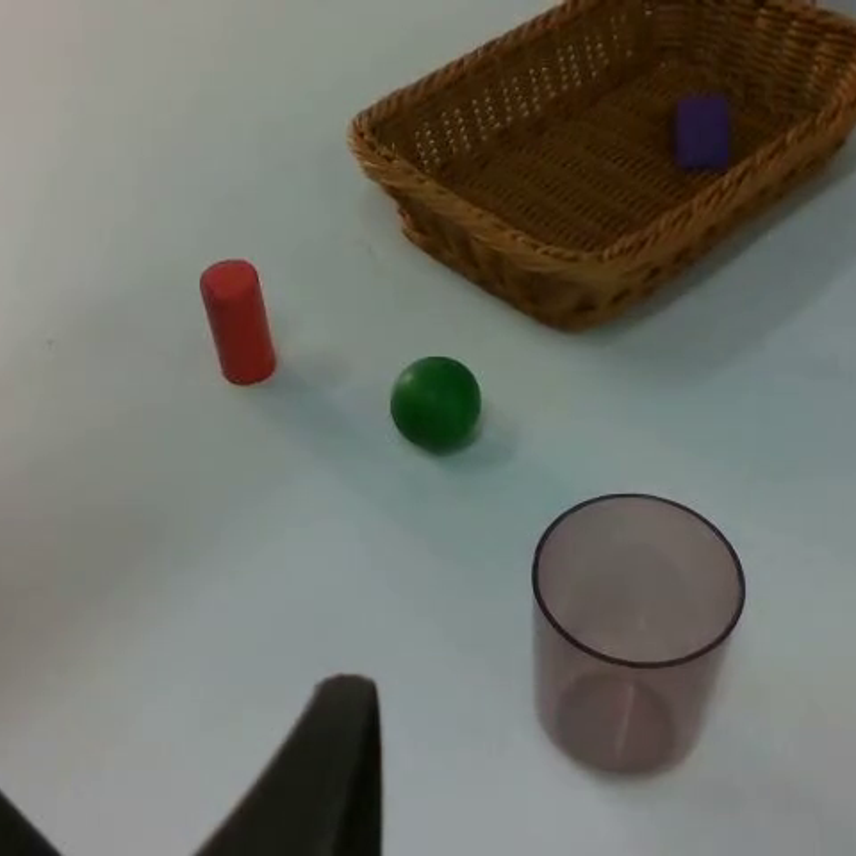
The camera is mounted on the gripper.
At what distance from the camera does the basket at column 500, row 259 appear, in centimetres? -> About 56.5 cm.
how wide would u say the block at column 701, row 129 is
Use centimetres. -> Close to 3.5 cm.
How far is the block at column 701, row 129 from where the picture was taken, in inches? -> Roughly 25.9 in from the viewpoint.
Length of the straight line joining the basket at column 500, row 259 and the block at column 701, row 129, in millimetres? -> About 185 mm.
